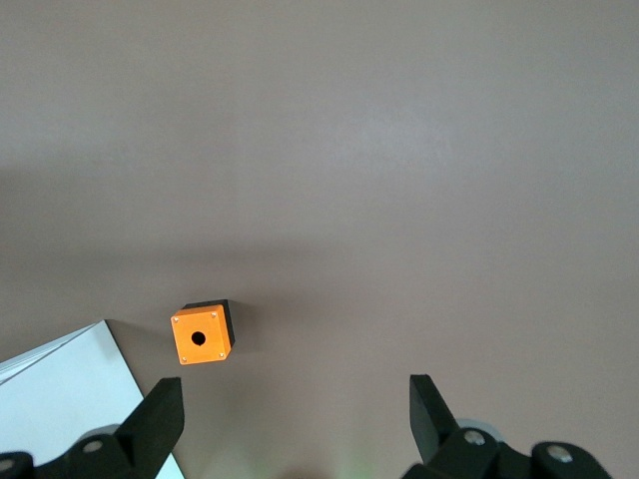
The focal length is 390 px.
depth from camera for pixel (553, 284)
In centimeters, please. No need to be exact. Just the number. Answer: 62
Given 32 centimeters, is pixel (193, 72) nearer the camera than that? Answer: no
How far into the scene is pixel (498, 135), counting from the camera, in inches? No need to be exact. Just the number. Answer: 23
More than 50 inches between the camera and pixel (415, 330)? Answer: no
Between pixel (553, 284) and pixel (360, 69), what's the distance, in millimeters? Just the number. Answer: 455
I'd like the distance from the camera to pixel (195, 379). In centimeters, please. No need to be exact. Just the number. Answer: 65
